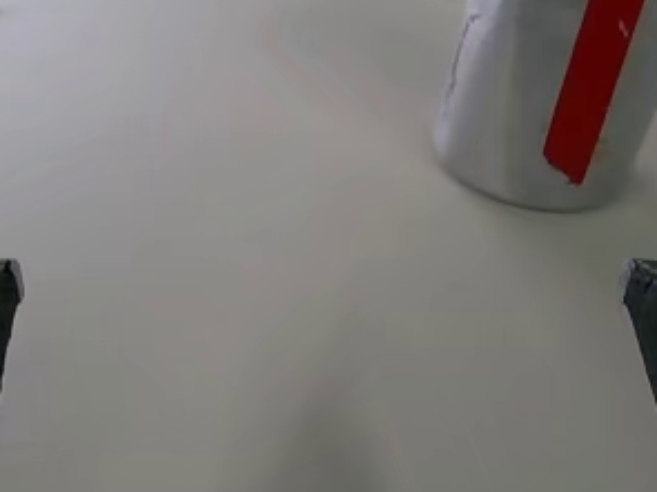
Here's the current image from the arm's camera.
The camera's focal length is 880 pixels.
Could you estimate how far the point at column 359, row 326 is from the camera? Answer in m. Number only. 0.170
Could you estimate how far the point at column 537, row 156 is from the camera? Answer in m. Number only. 0.205
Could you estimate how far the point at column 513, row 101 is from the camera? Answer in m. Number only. 0.201
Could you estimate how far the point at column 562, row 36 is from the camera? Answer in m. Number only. 0.190
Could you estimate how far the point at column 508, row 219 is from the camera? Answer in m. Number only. 0.207
